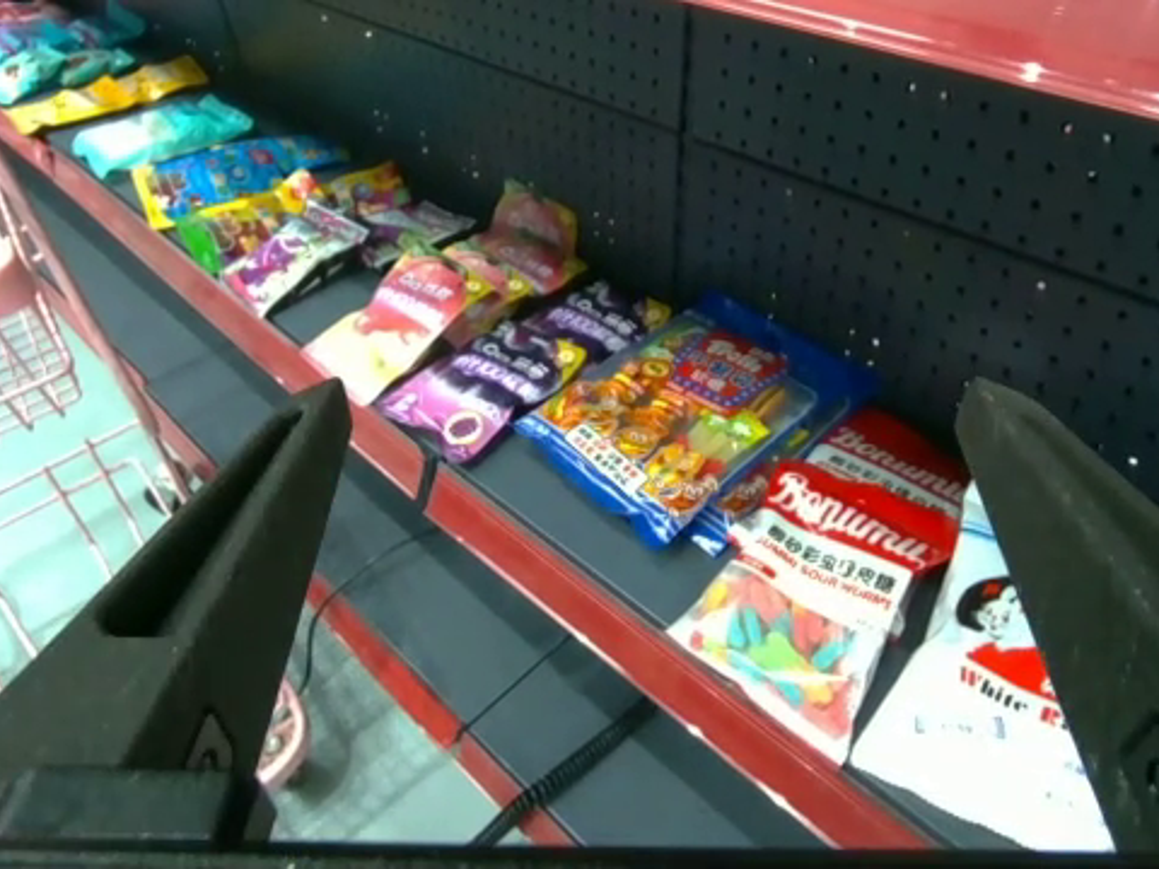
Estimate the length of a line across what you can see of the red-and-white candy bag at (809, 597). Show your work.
Actual span ≈ 10.3 cm
Edge pixels: (732, 558), (885, 635)
Apparent span = √((885 - 732)² + (635 - 558)²) = 171 px
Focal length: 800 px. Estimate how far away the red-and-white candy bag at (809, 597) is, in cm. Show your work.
Depth = focal length · actual span / apparent span = 800 · 10.3 / 171 = 48.2 cm
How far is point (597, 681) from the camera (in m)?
0.935
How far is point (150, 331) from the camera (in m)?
1.459
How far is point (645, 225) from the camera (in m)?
0.757
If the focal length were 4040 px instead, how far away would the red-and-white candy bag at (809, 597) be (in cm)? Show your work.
Depth = focal length · actual span / apparent span = 4040 · 10.3 / 171 = 243.3 cm
